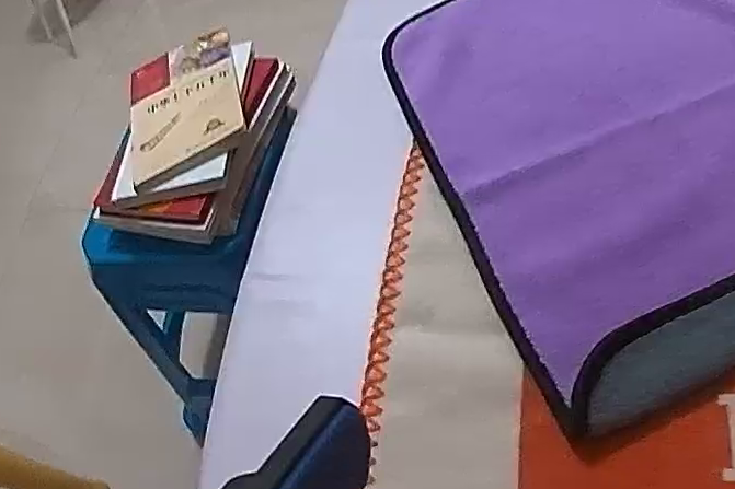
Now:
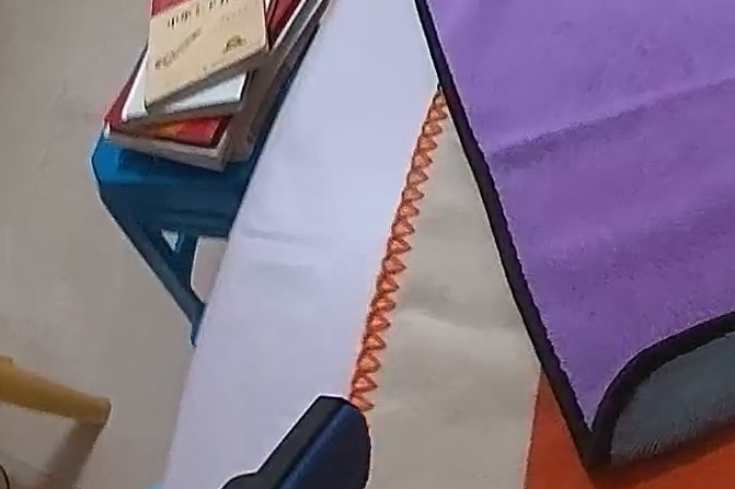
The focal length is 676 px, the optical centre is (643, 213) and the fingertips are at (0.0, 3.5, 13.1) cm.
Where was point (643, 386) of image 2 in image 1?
[608, 368]
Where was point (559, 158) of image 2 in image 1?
[521, 191]
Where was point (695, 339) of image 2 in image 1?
[647, 325]
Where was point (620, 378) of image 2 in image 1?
[588, 363]
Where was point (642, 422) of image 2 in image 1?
[612, 399]
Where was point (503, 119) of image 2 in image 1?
[471, 164]
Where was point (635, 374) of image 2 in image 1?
[601, 358]
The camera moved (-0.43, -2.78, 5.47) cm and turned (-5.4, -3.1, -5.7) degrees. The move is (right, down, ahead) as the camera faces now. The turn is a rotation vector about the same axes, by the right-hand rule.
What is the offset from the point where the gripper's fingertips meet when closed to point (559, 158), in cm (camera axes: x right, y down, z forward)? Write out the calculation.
Same point in image 1: (521, 191)
Lens distortion: small
With the camera's turn undone = (521, 191) rotated by (5.4, 3.1, 5.7) degrees = (563, 117)
Parallax in y = 117 − 158 = -41 px
Pixels from centre = 117 − 213 = -96 px
Depth = (focal length × move down − pixels from centre × move ahead) / parallax = (676 × (-2.78) − (-96) × 5.47) / (-41) = (-1879.28 − (-525.12)) / (-41) = -1354.16 / (-41) = 33.0 cm
Right of the camera = (x − centre x) × depth / focal length = (559 − 643) × 33.0 / 676 = -4.1 cm
Down from the camera = (y − centre y) × depth / focal length = (158 − 213) × 33.0 / 676 = -2.7 cm
From the fingertips = (right, down, depth) − fingertips = (-4.1, -2.7, 33.0) − (0.0, 3.5, 13.1) = (-4.1, -6.2, 19.9) cm
Is that point where the fingertips would close? no
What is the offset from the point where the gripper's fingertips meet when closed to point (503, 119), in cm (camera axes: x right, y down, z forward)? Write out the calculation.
Same point in image 1: (471, 164)
Lens distortion: small
With the camera's turn undone = (471, 164) rotated by (5.4, 3.1, 5.7) degrees = (516, 85)
Parallax in y = 85 − 119 = -34 px
Pixels from centre = 85 − 213 = -128 px
Depth = (focal length × move down − pixels from centre × move ahead) / parallax = (676 × (-2.78) − (-128) × 5.47) / (-34) = (-1879.28 − (-700.16)) / (-34) = -1179.12 / (-34) = 34.7 cm
Right of the camera = (x − centre x) × depth / focal length = (503 − 643) × 34.7 / 676 = -7.2 cm
Down from the camera = (y − centre y) × depth / focal length = (119 − 213) × 34.7 / 676 = -4.8 cm
From the fingertips = (right, down, depth) − fingertips = (-7.2, -4.8, 34.7) − (0.0, 3.5, 13.1) = (-7.2, -8.3, 21.6) cm
Is that point where the fingertips would close? no
